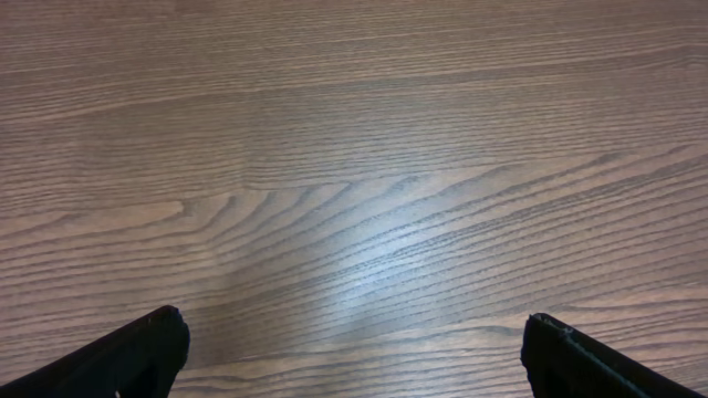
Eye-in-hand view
depth check: point 423,366 vs point 339,77, which is farther
Reply in plain English.
=> Of point 423,366 and point 339,77, the one sitting further away is point 339,77.
what's the real distance point 423,366 to point 664,41
A rough figure will do. Reply in plain English.
=> The 3D distance between point 423,366 and point 664,41 comes to 393 millimetres.
how far away is point 228,67 from point 339,77
A rough figure will do. Reply in plain English.
=> Point 228,67 lies at a distance from point 339,77 of about 96 millimetres.
I want the depth gap: how far behind point 220,114 is point 664,41? A rough figure will do. Reply in plain English.
=> The additional distance from the camera to point 664,41, beyond point 220,114, is 57 millimetres.
Depth of point 228,67 from the viewer? A rough figure will do. Reply in plain English.
=> The z-distance from the camera to point 228,67 is 309 millimetres.
What's the distance to point 242,255 from the camera position? A rough figure will do. Reply in plain English.
=> Point 242,255 lies at roughly 271 millimetres from the camera.
How far away from the viewer does point 52,261 sit? A rough figure will do. Reply in plain English.
=> Point 52,261 sits 259 millimetres from the camera.
